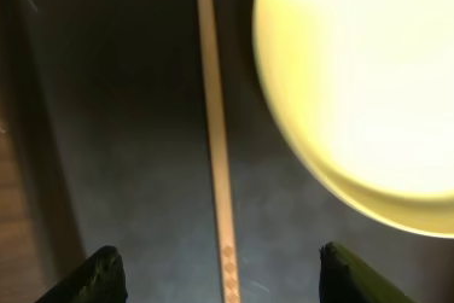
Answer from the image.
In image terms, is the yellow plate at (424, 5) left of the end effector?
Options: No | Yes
No
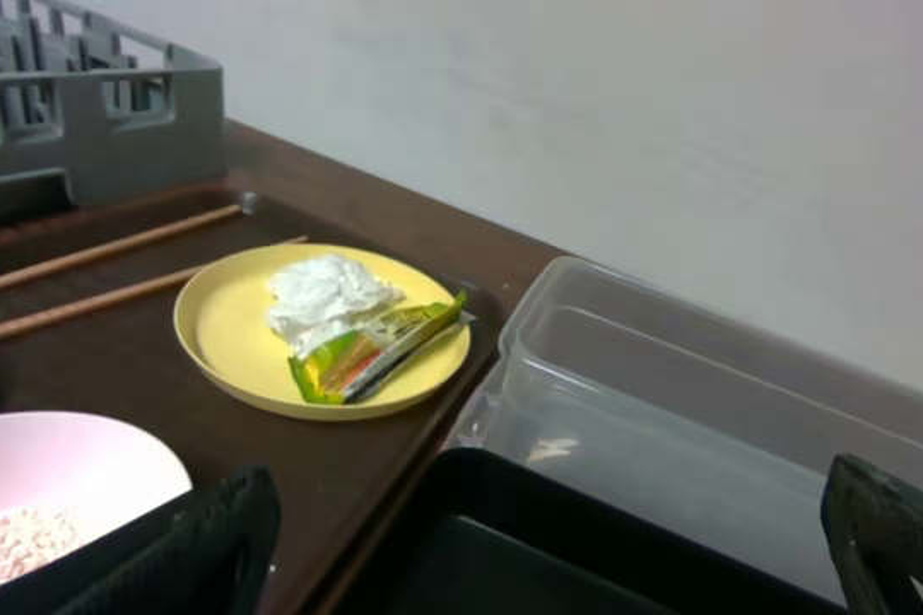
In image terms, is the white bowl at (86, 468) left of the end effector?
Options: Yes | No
Yes
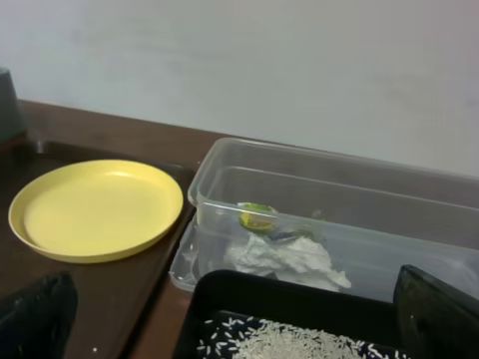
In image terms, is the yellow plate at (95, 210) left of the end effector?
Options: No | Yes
Yes
